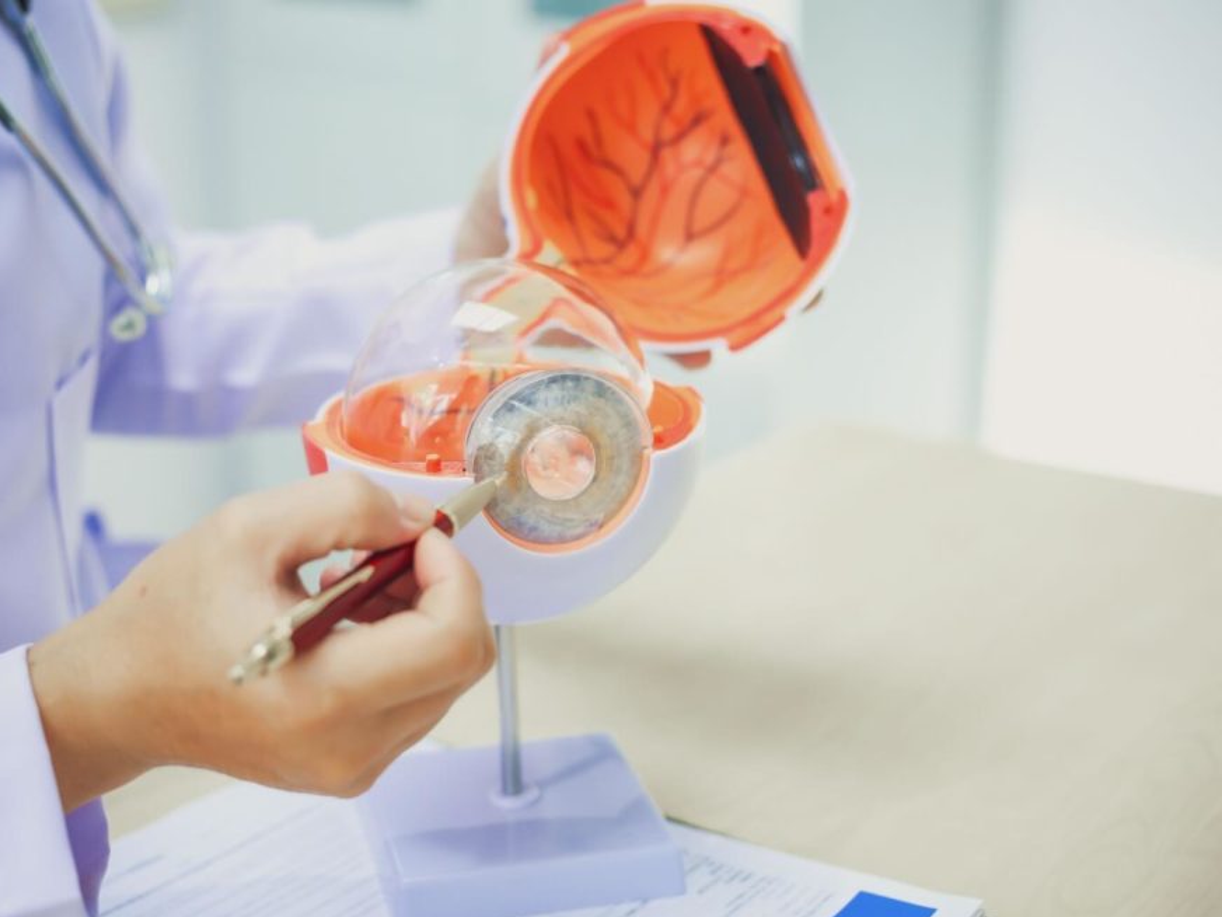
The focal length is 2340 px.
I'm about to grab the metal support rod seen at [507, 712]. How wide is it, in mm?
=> approx. 6 millimetres
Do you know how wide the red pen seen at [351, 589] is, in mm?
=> approx. 10 millimetres
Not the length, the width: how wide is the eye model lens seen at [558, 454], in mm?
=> approx. 62 millimetres
